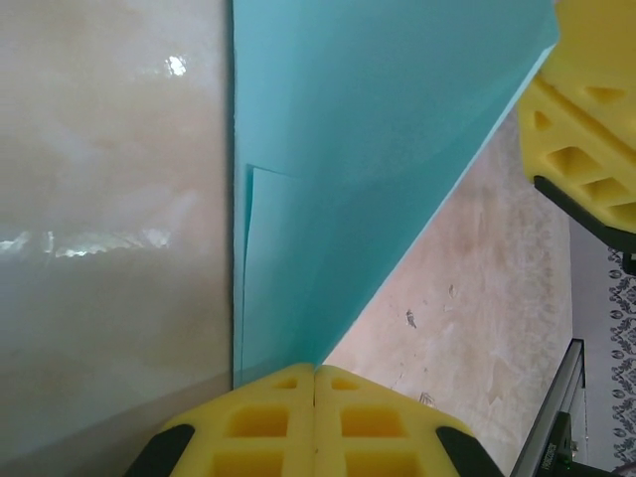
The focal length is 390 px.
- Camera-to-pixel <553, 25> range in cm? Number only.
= 6.5
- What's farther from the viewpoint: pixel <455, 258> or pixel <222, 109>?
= pixel <455, 258>
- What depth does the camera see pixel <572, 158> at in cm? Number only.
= 9.3
